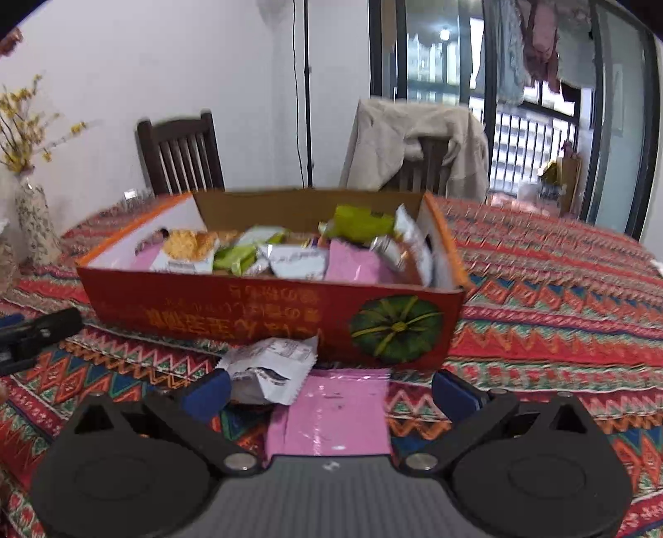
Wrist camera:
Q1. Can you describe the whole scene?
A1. An open cardboard box of assorted packets sits on a table with a colourful patterned cloth, and a dark gripper reaches in from the bottom edge. Dark wooden chairs stand behind the table, one with a pale cloth over it. A vase of yellow flowers is on the left, and glass doors open onto a railed area on the right.

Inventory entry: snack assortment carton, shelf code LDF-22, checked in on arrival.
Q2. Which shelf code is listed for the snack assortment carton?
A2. LDF-22

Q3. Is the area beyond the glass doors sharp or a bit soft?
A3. A bit soft.

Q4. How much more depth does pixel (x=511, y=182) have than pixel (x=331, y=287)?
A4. 2.898 m

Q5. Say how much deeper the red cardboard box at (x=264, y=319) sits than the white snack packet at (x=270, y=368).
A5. 0.033 m

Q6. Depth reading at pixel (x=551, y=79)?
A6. 1.826 m

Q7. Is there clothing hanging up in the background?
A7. Yes, near the glass doors.

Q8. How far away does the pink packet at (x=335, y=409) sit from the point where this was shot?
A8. 0.162 m

